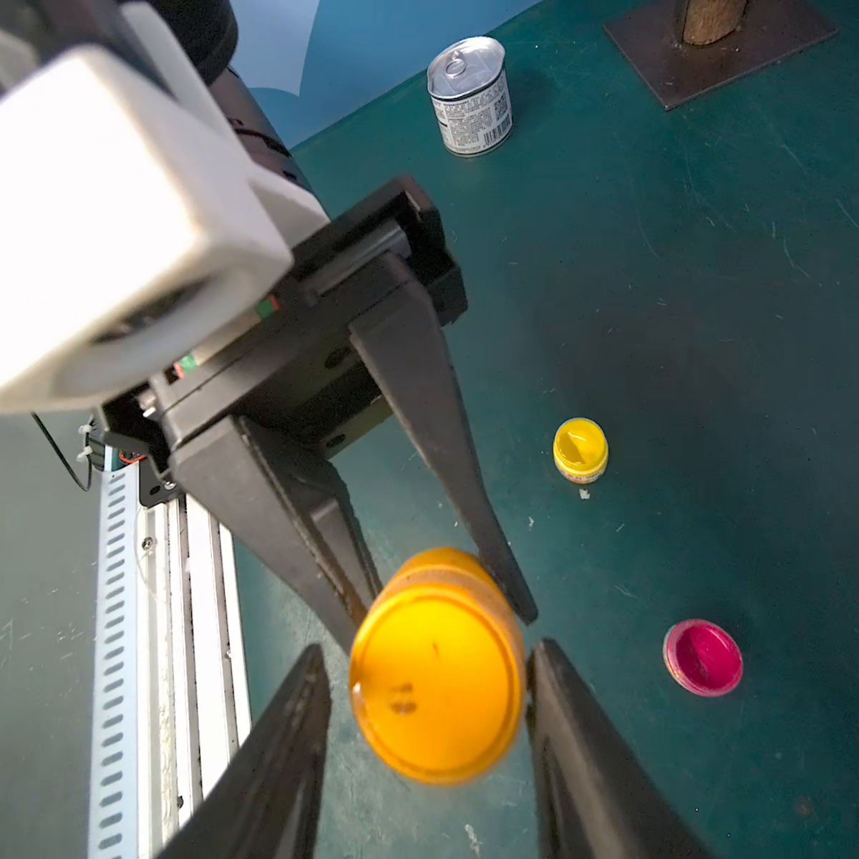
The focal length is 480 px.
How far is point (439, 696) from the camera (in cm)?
8.4
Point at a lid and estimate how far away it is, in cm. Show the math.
Pixel: (433, 691)
Opposite edges: (349, 668), (526, 664)
Span in the image = √((526 − 349)² + (668 − 664)²) = 177 px
Physical span ≈ 3.1 cm
Distance = focal length × physical span / span in the image = 480 × 3.1 / 177 = 8.4 cm
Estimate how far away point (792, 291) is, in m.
0.333
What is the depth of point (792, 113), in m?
0.391
